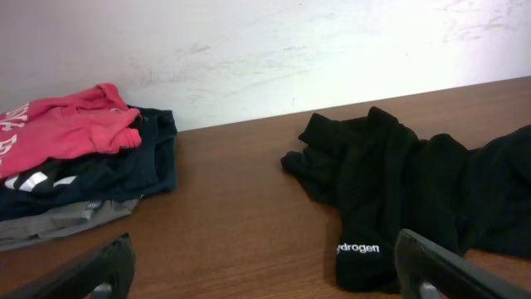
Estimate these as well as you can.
<question>Pulling the cloth located at column 69, row 219 toward the side edge of the photo it's closest to: right or left?</question>
<answer>left</answer>
<question>If this photo were printed on thin paper and viewed from the back against a light, which side would the cloth located at column 69, row 219 be on, left or right?</question>
<answer>right</answer>
<question>If the right half of the photo were blacked out, could you still see the part of the fabric located at column 401, row 182?</question>
<answer>no</answer>
